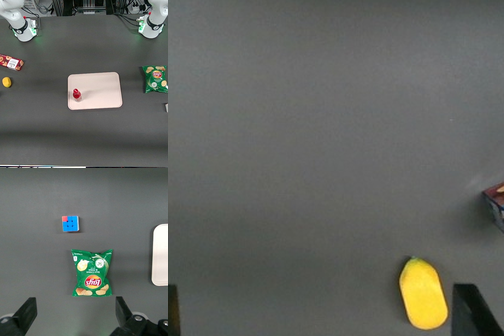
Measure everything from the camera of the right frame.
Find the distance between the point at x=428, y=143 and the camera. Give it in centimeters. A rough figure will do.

I'd estimate 56 centimeters.

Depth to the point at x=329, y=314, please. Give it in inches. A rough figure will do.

I'd estimate 23 inches.

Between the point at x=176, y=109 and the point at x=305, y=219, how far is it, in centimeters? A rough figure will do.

My estimate is 21 centimeters.

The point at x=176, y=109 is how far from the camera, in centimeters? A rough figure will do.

57 centimeters or so.

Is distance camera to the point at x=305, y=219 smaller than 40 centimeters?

no

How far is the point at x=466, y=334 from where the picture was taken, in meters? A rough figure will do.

About 0.12 meters from the camera.

